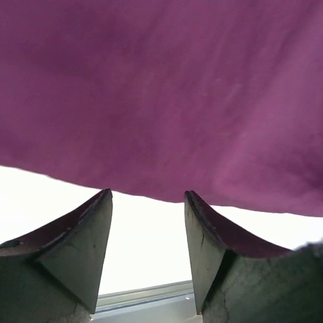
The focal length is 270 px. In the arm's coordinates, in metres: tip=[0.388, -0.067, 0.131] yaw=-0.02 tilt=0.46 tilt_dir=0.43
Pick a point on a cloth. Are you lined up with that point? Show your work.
Cloth: at (159, 94)
Where the gripper would land: (100, 106)
Error right in the picture ≈ 0.057 m
Error up in the picture ≈ 0.000 m
Picture right, in the arm's axes = (cos(yaw), sin(yaw)) = (cos(-0.02), sin(-0.02)) = (1.000, -0.020)
Picture up, in the arm's axes = (-sin(yaw), cos(yaw)) = (0.020, 1.000)
Move = error right * picture right + error up * picture up = 0.057 * (1.000, -0.020) + 0.000 * (0.020, 1.000) = (0.057, -0.001) m
Target = tip + move = (0.388, -0.067) + (0.057, -0.001) = (0.445, -0.068) m
Distance to move = sqrt(0.057^2 + (-0.001)^2) = 0.057 m
Lined up (within 0.02 m)? 0.057 >= 0.02, so no
